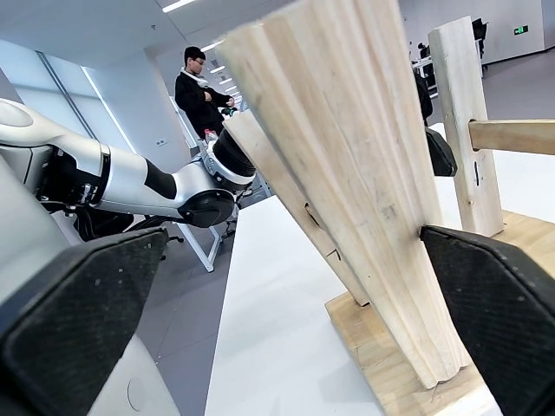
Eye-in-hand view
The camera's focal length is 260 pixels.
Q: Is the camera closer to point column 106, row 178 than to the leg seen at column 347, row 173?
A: nope
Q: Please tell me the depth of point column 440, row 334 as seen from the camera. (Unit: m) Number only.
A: 0.131
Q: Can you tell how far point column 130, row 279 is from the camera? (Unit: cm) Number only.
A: 7.7
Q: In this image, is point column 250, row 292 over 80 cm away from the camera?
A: nope
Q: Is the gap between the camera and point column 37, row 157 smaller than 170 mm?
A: nope
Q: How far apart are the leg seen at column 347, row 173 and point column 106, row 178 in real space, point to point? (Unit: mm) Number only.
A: 276
